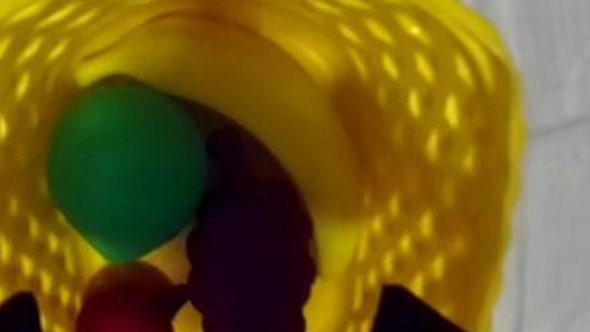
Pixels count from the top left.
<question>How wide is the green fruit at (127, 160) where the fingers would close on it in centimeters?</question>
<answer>5.6</answer>
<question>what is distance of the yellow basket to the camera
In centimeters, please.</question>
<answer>19.8</answer>
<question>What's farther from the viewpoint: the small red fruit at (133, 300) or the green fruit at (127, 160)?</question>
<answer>small red fruit</answer>
